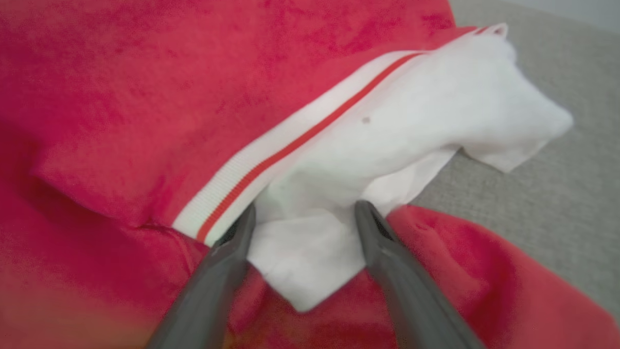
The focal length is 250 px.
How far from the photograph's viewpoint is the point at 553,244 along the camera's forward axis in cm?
9.8

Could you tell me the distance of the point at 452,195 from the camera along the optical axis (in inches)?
4.34

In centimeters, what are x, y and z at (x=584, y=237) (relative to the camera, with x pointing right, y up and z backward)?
(11.3, -2.6, -9.9)

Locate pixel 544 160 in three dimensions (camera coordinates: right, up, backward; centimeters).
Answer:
(11.2, 0.7, -11.8)

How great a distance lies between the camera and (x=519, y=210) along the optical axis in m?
0.106

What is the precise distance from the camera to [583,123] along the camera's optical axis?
12.8 centimetres

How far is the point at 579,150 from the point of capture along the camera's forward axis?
0.395 ft

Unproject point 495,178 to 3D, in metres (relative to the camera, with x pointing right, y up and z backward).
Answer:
(0.084, -0.002, -0.114)

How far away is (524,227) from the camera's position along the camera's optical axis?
0.336 ft

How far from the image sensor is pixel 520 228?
10.2 cm

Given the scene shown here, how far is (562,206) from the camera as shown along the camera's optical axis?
106 mm

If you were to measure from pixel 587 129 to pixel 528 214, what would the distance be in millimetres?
71

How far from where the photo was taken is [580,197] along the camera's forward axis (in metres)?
0.108
